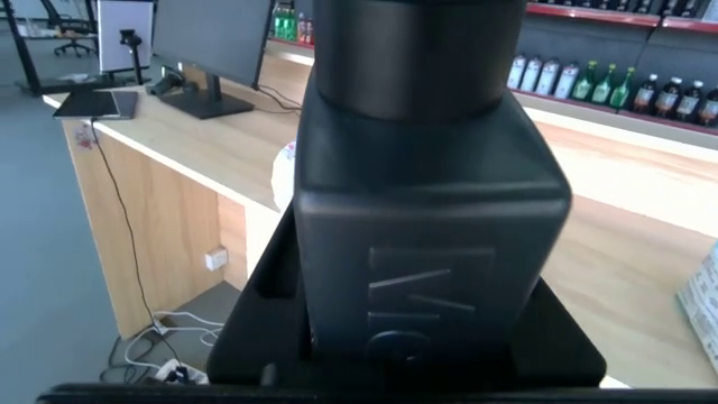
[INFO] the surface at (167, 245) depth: 140 cm
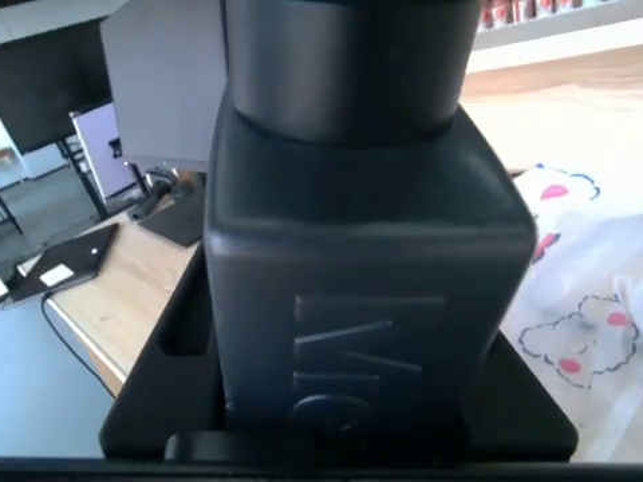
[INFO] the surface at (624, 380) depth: 26 cm
